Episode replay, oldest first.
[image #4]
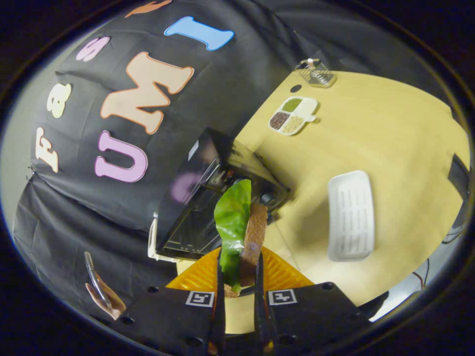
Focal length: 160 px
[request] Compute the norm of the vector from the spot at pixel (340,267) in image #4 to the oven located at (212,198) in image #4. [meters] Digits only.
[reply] 0.263
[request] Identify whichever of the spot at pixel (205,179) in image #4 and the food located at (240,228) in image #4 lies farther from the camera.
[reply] spot at pixel (205,179) in image #4
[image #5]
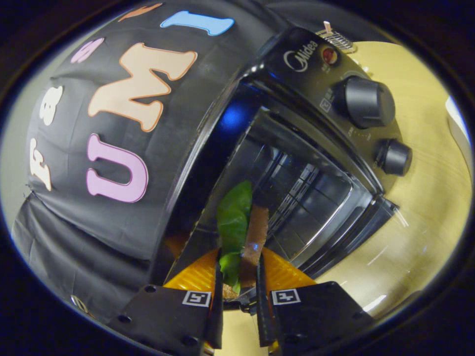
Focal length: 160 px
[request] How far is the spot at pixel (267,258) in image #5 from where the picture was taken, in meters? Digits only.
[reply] 0.105
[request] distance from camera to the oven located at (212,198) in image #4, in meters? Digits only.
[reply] 0.272
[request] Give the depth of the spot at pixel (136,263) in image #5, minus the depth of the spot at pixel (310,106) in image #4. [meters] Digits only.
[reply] 0.235
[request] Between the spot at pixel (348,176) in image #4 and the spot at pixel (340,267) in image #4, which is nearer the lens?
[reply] spot at pixel (340,267) in image #4
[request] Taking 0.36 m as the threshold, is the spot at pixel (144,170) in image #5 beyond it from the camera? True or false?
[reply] True
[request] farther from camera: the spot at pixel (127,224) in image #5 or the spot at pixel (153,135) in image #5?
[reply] spot at pixel (127,224) in image #5
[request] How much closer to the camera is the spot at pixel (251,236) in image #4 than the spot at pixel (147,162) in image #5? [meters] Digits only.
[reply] 0.409
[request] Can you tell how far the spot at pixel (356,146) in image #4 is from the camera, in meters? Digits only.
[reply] 0.261
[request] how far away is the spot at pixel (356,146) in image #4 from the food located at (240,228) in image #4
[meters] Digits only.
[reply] 0.305
